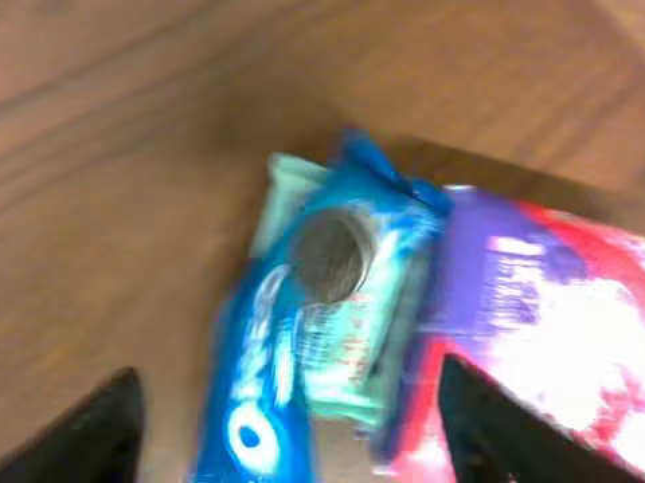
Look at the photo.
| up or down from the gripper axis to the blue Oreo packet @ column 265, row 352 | Down |
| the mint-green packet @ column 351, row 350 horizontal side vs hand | Right |
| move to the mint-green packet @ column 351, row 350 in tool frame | Right by 0.03 m, down by 0.06 m, forward by 0.09 m |
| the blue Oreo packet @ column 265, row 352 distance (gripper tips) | 0.10 m |
